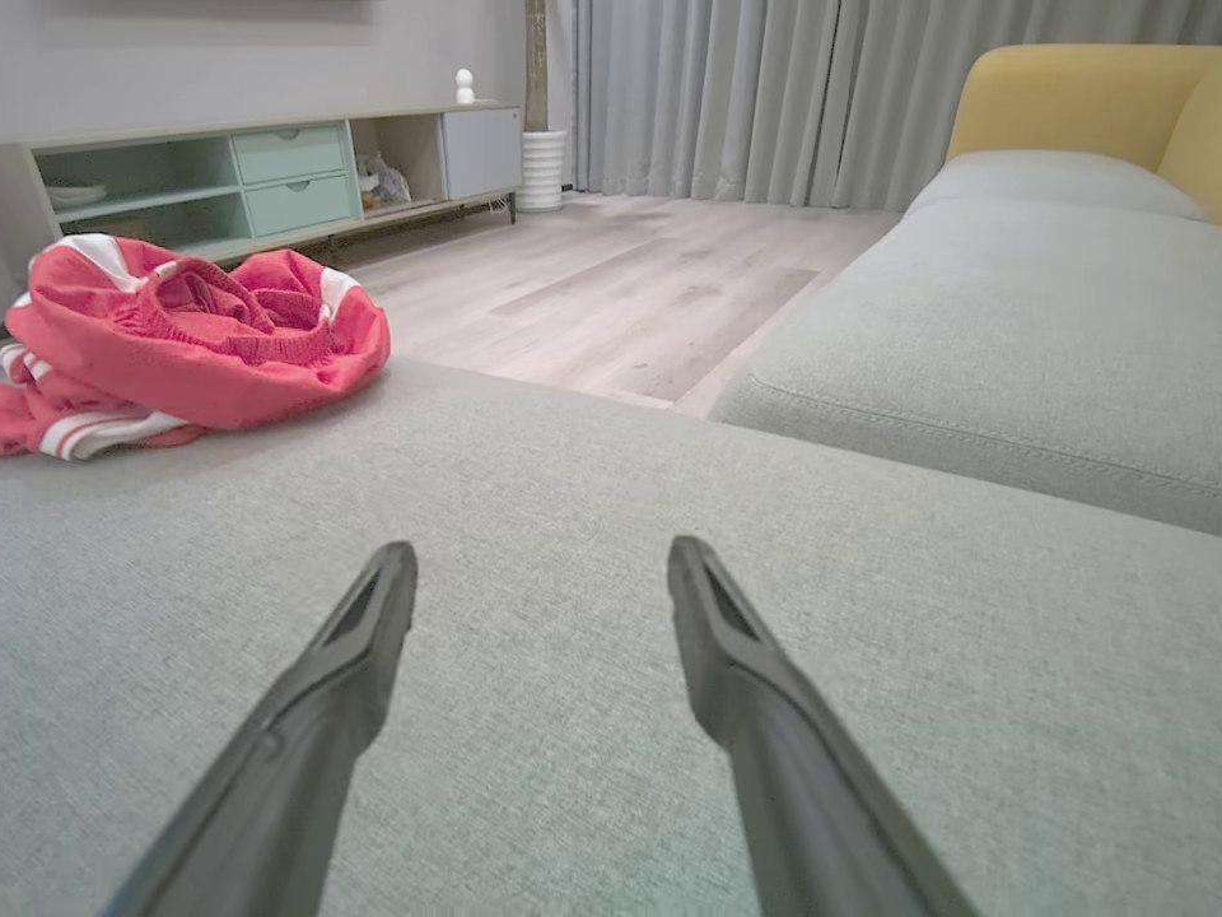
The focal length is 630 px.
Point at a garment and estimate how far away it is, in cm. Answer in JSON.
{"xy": [172, 348], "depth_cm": 32.6}
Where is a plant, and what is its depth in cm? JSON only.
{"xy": [540, 122], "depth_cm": 313.2}
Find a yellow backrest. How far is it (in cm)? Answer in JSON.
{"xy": [1213, 163], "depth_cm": 132.9}
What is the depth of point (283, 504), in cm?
29.9
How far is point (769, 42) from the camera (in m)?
2.98
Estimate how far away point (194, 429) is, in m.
0.37
